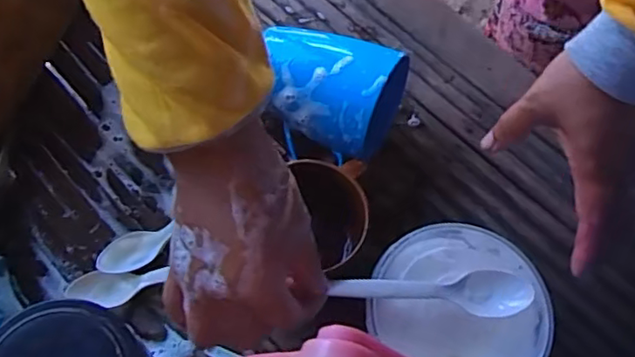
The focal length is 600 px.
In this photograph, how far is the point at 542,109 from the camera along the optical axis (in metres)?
0.39

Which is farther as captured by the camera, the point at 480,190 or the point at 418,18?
the point at 418,18

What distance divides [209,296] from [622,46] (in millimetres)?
270

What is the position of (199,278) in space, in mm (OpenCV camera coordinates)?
(-62, 52, 315)

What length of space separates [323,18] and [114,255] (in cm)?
28.1

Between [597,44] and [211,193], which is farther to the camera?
[597,44]

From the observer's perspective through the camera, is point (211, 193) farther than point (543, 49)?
No

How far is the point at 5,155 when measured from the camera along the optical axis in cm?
47.7

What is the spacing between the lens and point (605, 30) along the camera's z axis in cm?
35.5

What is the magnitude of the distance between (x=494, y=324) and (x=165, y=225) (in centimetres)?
25.2

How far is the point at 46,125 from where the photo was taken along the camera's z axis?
19.73 inches

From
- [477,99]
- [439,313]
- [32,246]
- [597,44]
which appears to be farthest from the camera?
[477,99]

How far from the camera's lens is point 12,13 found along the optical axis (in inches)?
17.63

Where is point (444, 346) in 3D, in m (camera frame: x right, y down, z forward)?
(0.081, 0.108, 0.389)

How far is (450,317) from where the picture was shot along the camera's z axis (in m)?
0.40

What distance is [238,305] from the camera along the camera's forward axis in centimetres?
31.3

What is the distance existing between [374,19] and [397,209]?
0.18 m

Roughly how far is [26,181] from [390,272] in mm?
297

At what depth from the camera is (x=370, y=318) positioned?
0.39 m

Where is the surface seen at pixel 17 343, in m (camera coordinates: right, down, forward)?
(-0.127, 0.070, 0.253)

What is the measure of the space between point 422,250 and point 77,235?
263 millimetres

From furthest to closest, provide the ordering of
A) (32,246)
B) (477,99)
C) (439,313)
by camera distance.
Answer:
(477,99), (32,246), (439,313)

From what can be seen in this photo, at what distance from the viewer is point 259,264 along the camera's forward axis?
303mm
